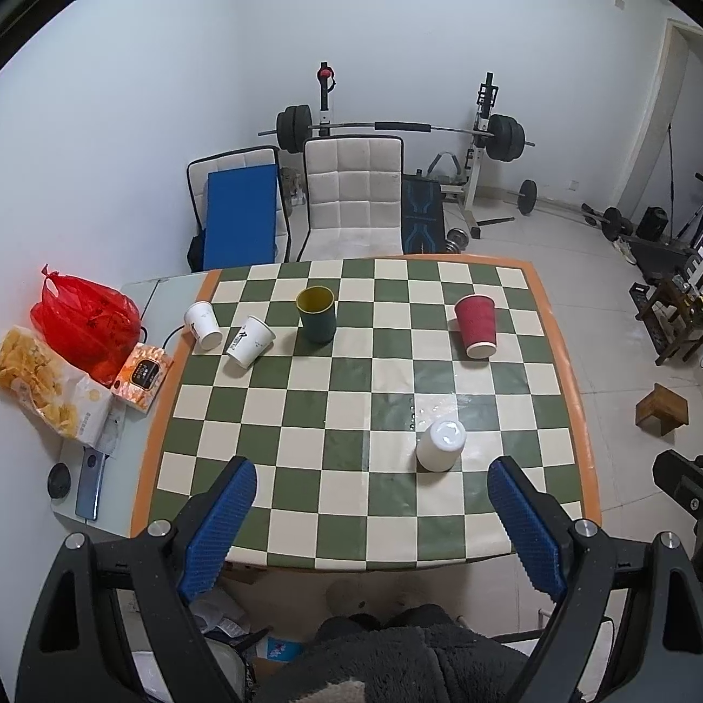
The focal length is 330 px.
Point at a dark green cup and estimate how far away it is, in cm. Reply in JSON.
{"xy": [316, 313], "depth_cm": 57.7}
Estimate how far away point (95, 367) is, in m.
0.542
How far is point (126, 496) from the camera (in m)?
0.475
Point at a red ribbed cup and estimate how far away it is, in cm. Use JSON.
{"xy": [476, 325], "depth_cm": 61.0}
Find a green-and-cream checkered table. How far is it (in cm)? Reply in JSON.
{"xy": [313, 432], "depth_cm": 56.1}
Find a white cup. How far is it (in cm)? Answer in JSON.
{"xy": [440, 445], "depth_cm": 46.5}
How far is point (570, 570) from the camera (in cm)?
6.1
